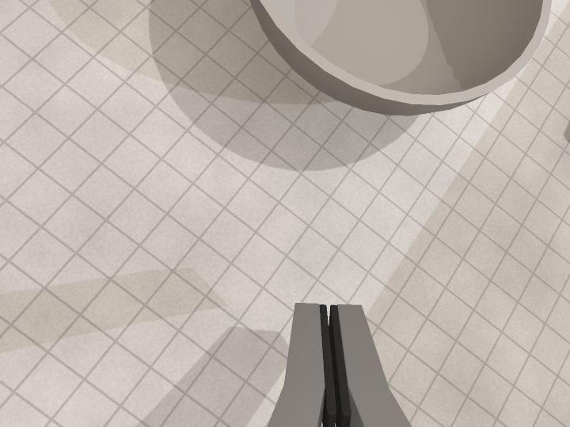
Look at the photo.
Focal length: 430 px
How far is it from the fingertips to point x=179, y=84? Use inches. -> 3.6 in
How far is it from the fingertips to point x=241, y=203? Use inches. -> 1.9 in
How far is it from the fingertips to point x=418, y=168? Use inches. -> 2.8 in
